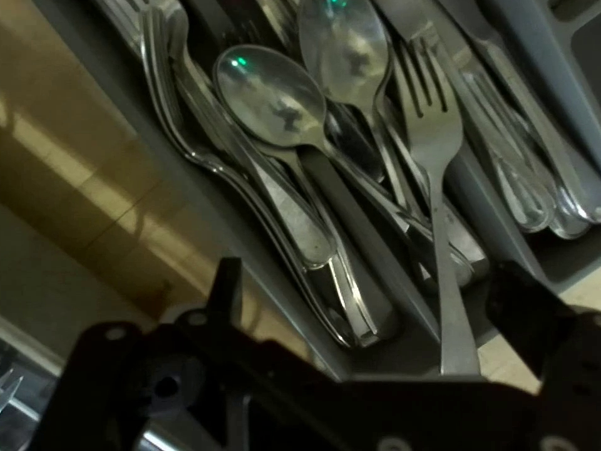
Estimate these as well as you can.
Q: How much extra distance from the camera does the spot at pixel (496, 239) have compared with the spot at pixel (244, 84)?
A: 4.2 centimetres
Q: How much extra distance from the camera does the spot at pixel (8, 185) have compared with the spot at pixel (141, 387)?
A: 14.2 centimetres
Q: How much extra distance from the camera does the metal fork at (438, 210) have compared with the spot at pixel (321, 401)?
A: 15.8 centimetres
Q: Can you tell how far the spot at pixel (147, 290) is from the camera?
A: 27.5 centimetres
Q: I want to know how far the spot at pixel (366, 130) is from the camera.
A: 25.3 centimetres
